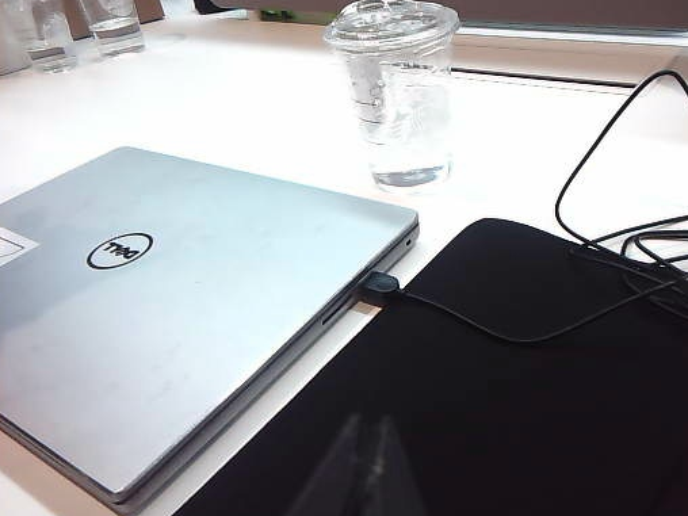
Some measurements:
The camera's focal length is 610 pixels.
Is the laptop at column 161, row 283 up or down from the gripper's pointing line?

down

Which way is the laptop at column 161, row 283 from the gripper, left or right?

left

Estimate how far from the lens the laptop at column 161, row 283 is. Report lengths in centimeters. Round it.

36 cm

